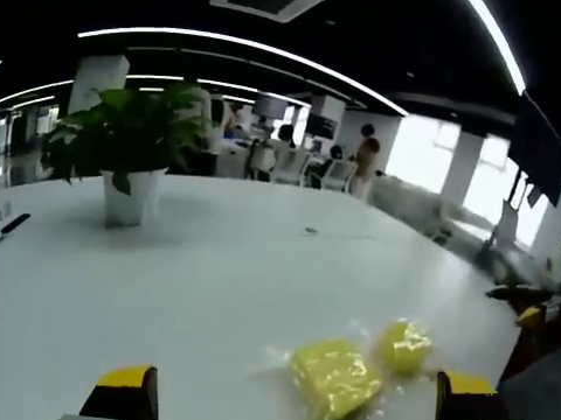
- the point at (457,130) vs the point at (297,263) nearer camera: point at (297,263)
- depth reading for the point at (406,123) (cm): 507.3
- range offset the point at (372,160) behind the point at (174,90) (cm): 318.6
